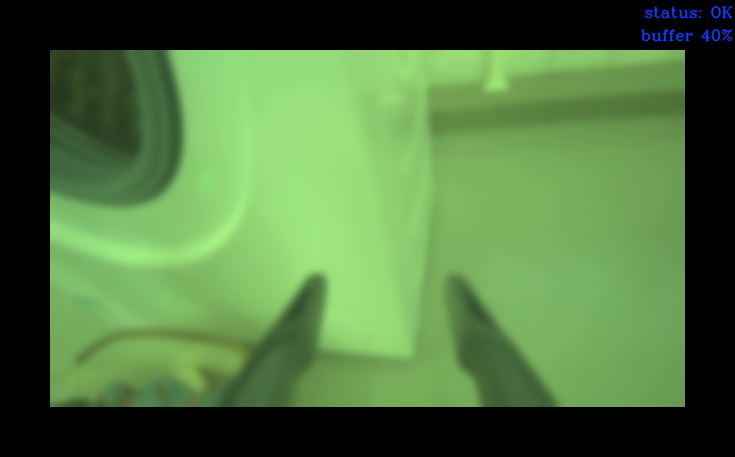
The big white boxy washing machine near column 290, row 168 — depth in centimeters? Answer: 20.4 cm
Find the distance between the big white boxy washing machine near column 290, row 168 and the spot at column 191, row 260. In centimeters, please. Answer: 19.5 cm
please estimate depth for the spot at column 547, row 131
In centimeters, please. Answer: 78.0 cm
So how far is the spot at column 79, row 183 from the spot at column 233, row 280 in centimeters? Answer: 17.8 cm
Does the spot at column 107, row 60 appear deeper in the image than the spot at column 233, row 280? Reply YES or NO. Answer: YES
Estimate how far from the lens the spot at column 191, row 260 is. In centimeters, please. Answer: 32.2 cm
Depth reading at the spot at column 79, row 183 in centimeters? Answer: 29.6 cm
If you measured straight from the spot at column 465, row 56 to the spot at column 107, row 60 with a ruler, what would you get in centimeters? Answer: 77.0 cm
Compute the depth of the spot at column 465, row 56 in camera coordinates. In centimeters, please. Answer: 79.8 cm
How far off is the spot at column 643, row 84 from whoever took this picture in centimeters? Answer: 71.2 cm
